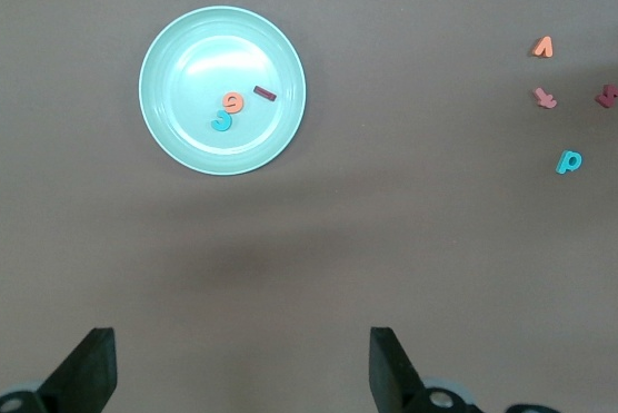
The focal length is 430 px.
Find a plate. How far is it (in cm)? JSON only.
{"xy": [219, 51], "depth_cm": 51.9}
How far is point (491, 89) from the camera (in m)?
0.547
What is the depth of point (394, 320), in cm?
59.8
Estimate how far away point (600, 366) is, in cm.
62.4
